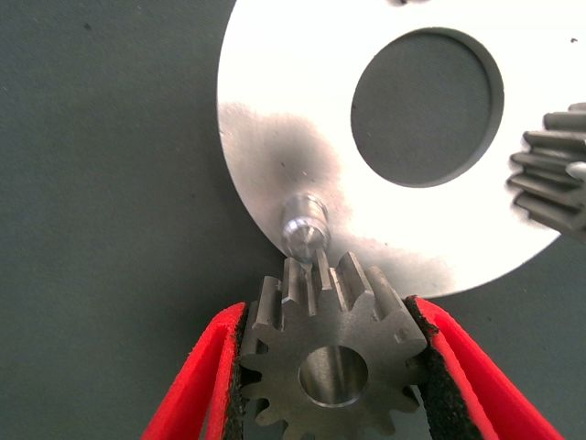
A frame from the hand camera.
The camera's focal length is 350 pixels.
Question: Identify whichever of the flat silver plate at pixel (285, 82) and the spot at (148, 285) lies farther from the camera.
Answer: the spot at (148, 285)

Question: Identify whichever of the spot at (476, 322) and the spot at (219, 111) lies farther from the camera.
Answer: the spot at (476, 322)

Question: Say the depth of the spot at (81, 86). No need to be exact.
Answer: 5 inches

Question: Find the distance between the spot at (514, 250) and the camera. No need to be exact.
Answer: 5 inches

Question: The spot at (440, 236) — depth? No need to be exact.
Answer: 5 inches

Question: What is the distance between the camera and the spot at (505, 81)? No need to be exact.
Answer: 4 inches

